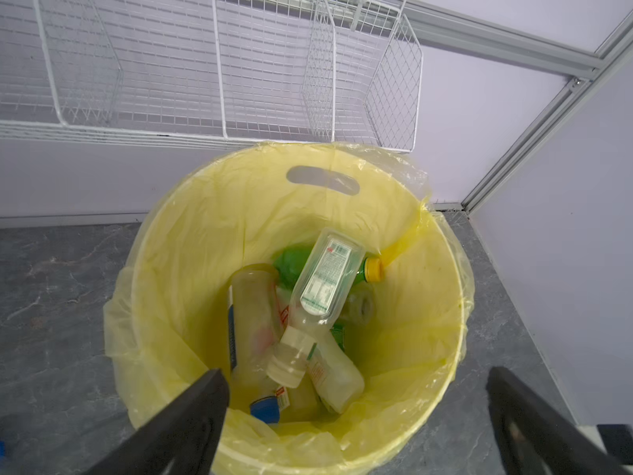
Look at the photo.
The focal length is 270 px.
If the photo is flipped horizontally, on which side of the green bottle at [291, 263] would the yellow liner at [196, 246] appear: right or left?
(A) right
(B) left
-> (A) right
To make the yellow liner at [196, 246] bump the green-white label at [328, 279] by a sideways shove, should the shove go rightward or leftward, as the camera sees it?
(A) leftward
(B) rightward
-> (B) rightward
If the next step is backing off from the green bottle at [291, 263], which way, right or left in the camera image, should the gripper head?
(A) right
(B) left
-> (A) right
